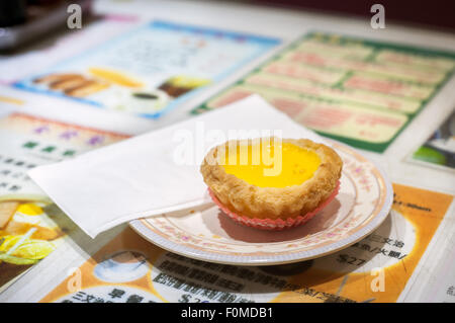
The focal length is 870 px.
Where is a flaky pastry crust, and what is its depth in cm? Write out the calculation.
Pixel: (274, 195)
Opposite edges: (211, 190), (338, 180)
Apparent span = sqrt((338 - 211)^2 + (190 - 180)^2) = 127 px
True span ≈ 6.7 cm
Depth = focal length * true span / apparent span = 870 * 6.7 / 127 = 45.9 cm
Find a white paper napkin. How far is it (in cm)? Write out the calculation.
Pixel: (156, 166)
Opposite edges: (57, 203), (285, 115)
Apparent span = sqrt((285 - 57)^2 + (203 - 115)^2) = 244 px
True span ≈ 14.6 cm
Depth = focal length * true span / apparent span = 870 * 14.6 / 244 = 52.1 cm
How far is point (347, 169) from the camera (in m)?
0.521
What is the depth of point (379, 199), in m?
0.484
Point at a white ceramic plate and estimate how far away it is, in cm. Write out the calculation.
Pixel: (286, 243)
Opposite edges: (147, 239), (391, 200)
Apparent span = sqrt((391 - 147)^2 + (239 - 200)^2) = 247 px
True span ≈ 13.4 cm
Depth = focal length * true span / apparent span = 870 * 13.4 / 247 = 47.2 cm
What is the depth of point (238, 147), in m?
0.495
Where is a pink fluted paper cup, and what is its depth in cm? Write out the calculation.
Pixel: (274, 222)
Opposite edges: (228, 216), (333, 199)
Apparent span = sqrt((333 - 228)^2 + (216 - 199)^2) = 106 px
True span ≈ 5.7 cm
Depth = focal length * true span / apparent span = 870 * 5.7 / 106 = 46.8 cm
